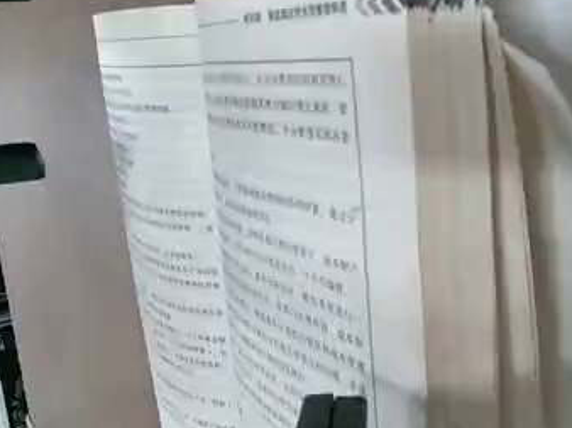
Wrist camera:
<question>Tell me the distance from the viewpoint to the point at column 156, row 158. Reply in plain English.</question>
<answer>Measured from the camera, the point at column 156, row 158 is 304 mm away.</answer>
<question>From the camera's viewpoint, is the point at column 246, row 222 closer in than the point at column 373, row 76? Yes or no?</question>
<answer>no</answer>
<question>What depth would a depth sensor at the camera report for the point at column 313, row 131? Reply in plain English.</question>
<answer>Relative to the camera, the point at column 313, row 131 sits at a depth of 173 mm.</answer>
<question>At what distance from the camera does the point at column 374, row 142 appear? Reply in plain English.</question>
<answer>The point at column 374, row 142 sits 152 mm from the camera.</answer>
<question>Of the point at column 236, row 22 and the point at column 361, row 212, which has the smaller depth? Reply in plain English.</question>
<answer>Between the point at column 361, row 212 and the point at column 236, row 22, the nearer to the camera turns out to be the point at column 361, row 212.</answer>
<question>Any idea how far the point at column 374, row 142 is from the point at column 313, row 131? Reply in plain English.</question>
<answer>The direct distance between the point at column 374, row 142 and the point at column 313, row 131 works out to 25 mm.</answer>
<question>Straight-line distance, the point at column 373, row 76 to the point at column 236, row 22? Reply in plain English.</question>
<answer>Measured point to point, the point at column 373, row 76 and the point at column 236, row 22 are 69 mm apart.</answer>
